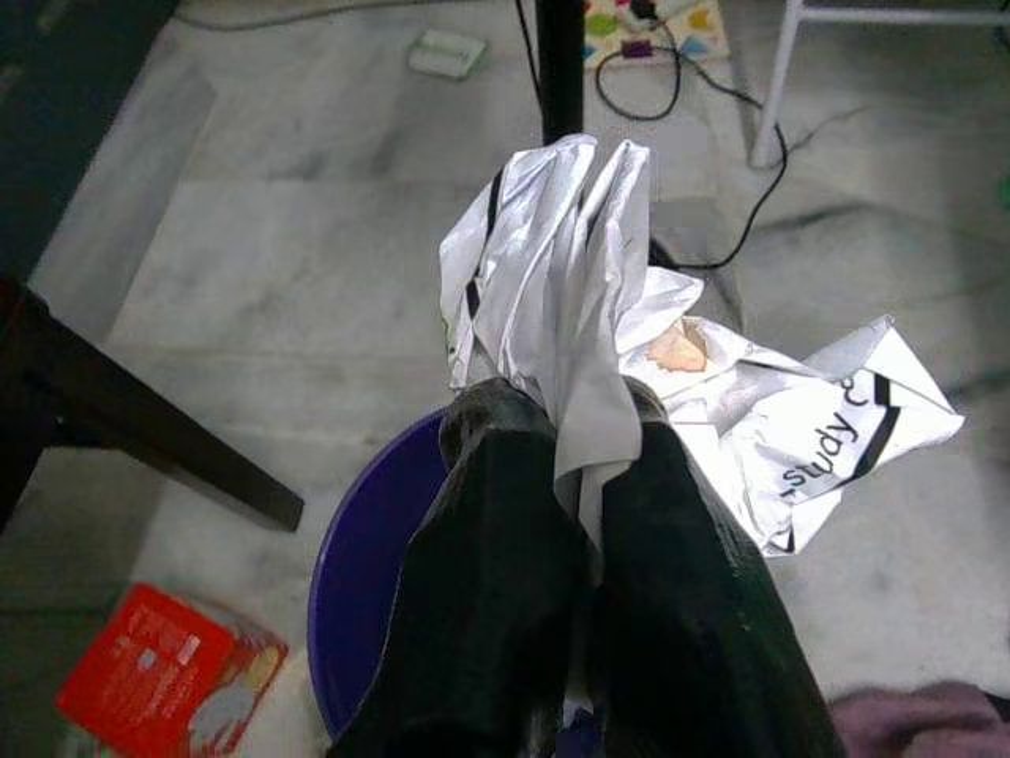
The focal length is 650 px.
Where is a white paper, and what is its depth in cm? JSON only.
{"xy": [556, 307], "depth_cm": 9.8}
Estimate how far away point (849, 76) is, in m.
0.916
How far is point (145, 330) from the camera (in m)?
0.837
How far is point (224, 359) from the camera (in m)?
0.811
